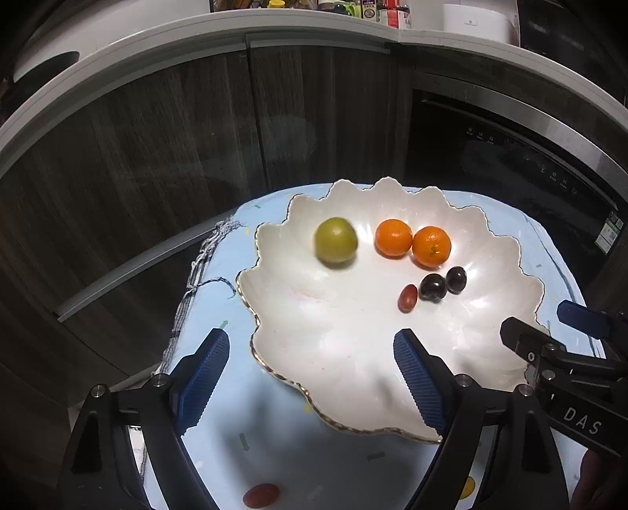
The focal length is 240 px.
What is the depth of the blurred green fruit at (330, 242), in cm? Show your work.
Actual size ≈ 4.6 cm
Edges: (313, 242), (358, 242)
Size in the image = 358 − 313 = 45 px
Depth = focal length × actual size / size in the image = 240 × 4.6 / 45 = 24.5 cm
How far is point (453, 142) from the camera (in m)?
0.447
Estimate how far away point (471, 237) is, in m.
0.243
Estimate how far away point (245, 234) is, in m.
0.320
